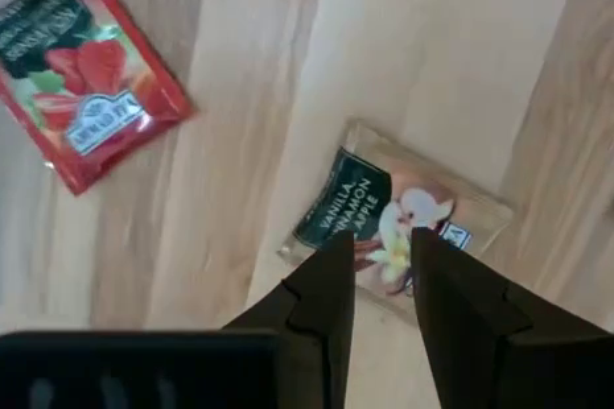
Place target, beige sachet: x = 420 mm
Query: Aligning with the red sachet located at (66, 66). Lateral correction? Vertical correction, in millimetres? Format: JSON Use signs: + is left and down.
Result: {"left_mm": 120, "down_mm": -39}
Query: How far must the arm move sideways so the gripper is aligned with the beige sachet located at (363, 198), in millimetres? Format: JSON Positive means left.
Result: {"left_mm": 3}
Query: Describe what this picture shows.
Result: A dark gripper is positioned over a beige vanilla, cinnamon and apple sachet on a wooden surface, with a red sachet at the upper left.
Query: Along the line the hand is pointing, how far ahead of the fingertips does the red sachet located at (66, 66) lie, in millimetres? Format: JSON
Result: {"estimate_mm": 74}
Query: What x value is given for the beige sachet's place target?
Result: The given x value is 420 mm.
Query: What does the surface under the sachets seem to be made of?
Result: It seems to be made of light-coloured wood.
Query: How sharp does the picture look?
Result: Slightly blurry
